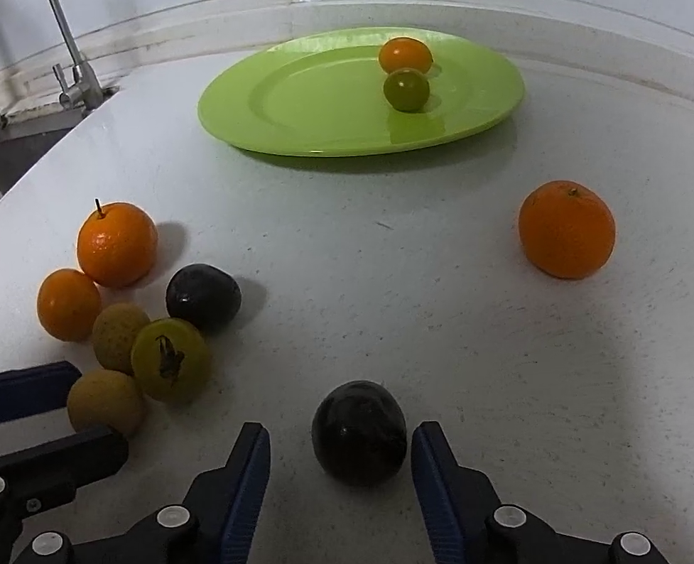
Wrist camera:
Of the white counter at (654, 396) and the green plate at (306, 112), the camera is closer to the white counter.
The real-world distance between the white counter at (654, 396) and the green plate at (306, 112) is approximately 248 mm.
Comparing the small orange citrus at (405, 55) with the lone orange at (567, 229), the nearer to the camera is the lone orange.
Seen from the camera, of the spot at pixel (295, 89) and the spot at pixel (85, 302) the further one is the spot at pixel (295, 89).
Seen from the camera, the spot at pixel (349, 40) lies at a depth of 334 mm.
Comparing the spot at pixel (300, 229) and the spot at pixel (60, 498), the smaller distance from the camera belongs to the spot at pixel (60, 498).
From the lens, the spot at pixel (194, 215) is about 217 mm away.
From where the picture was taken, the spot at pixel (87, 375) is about 132 mm away.
